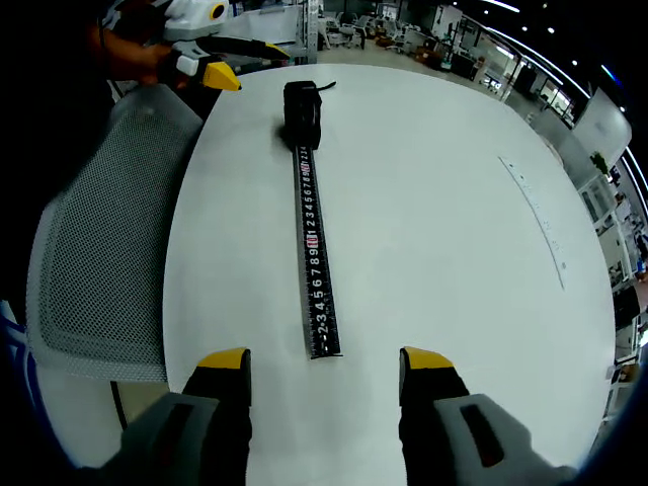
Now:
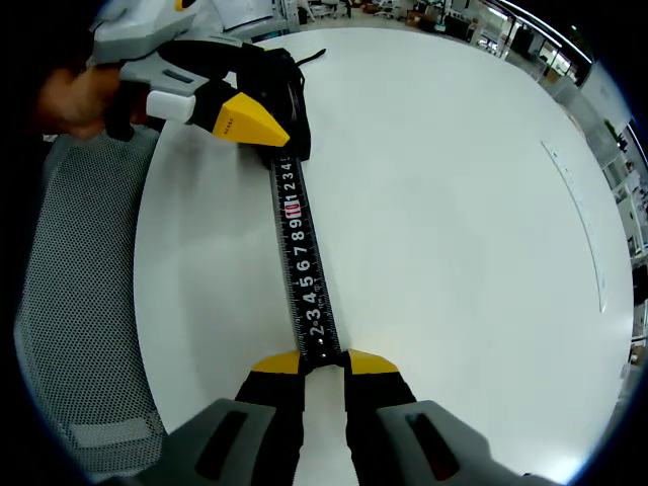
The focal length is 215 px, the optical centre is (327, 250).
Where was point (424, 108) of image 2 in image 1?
[399, 128]
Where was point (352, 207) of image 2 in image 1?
[342, 176]
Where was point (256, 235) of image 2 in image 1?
[281, 184]
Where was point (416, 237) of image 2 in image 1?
[380, 195]
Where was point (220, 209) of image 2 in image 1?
[258, 169]
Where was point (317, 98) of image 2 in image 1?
[327, 116]
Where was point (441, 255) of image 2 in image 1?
[396, 206]
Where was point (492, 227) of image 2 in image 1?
[437, 198]
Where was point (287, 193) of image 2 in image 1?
[305, 162]
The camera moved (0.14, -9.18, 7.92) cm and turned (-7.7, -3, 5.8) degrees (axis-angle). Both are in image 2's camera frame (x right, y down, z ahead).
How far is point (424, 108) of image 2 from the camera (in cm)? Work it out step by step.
Match in image 1: (399, 128)
Lens distortion: too large to triangulate
Depth: about 18.5 cm
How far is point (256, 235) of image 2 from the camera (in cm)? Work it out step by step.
Match in image 1: (281, 184)
Lens distortion: small
Without the rotation = (281, 184) rotated by (7.7, 3, -5.8) degrees = (282, 157)
Shift in y = 157 - 235 = -78 px
Pixels from centre = 157 - 250 = -93 px
Depth = (focal length * move down - pixels from centre * move ahead) / shift = (215 * (-9.18) - (-93) * 7.92) / (-78) = (-1973.7 - (-736.56)) / (-78) = -1237.14 / (-78) = 15.9 cm
